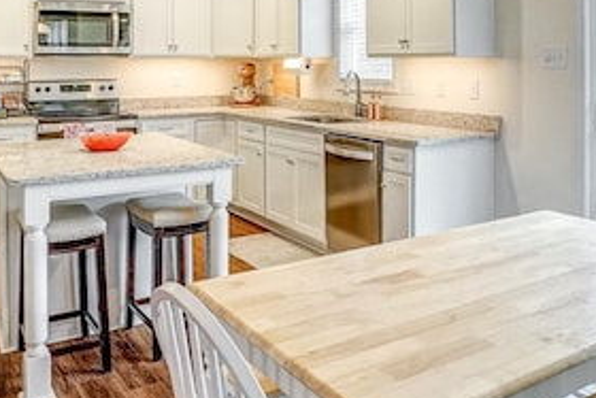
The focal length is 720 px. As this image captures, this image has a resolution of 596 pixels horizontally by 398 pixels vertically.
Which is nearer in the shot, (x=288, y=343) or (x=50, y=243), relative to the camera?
(x=288, y=343)

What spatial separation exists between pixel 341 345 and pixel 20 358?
252 cm

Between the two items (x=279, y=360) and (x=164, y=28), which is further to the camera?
(x=164, y=28)

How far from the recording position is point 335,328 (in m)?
1.56

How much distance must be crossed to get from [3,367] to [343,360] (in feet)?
8.32

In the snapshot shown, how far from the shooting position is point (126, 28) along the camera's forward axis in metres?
6.09

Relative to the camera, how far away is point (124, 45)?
610 centimetres

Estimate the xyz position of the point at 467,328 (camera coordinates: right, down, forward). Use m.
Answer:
(0.37, 0.28, 1.54)

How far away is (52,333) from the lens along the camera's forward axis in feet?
11.8

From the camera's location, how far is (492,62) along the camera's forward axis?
4248mm

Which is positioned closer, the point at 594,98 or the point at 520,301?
the point at 520,301

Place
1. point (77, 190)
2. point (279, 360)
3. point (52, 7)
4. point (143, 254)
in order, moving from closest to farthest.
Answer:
point (279, 360)
point (77, 190)
point (143, 254)
point (52, 7)

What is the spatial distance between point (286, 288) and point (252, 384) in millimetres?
610

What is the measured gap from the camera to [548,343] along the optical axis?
4.75 ft

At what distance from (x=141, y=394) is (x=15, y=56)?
3.68 metres

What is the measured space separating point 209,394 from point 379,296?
1.84 ft

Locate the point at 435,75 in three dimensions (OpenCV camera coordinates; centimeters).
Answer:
(94, -84, 478)

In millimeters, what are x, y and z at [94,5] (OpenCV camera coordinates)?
(-1624, -1580, 5950)

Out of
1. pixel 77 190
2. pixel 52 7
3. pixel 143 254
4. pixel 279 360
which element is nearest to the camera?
pixel 279 360

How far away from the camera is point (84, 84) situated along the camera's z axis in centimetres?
623

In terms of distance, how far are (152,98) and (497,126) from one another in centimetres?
359

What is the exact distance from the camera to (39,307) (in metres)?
3.05

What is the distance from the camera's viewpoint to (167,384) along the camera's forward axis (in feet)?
10.7
